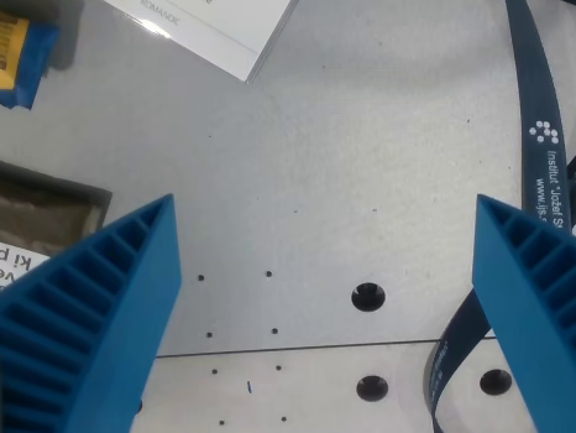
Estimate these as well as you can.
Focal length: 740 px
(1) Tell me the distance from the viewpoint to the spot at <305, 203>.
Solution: I'd say 14.8 inches.
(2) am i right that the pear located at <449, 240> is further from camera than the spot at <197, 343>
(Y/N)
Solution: No pear in view, so I can't say.
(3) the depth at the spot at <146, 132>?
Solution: I'd estimate 14.4 inches.
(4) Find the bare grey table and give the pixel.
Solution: <364, 134>
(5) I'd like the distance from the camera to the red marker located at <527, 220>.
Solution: I can't find the red marker in this picture.
